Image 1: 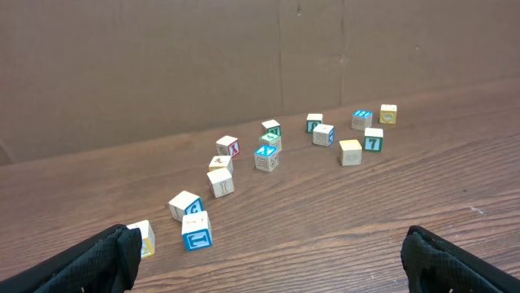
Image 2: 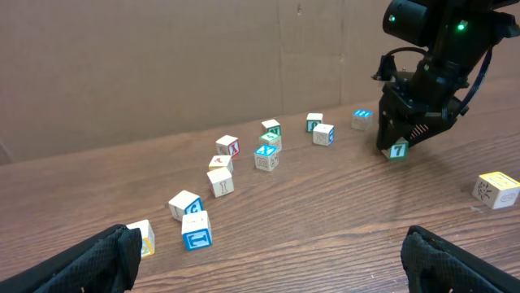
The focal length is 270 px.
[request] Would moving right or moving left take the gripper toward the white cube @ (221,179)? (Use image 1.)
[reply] Left
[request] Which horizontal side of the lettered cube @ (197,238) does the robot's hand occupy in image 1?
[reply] Right
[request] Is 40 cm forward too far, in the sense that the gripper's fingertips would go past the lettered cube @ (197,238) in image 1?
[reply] Yep
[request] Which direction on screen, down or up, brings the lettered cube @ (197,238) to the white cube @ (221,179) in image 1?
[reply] Up
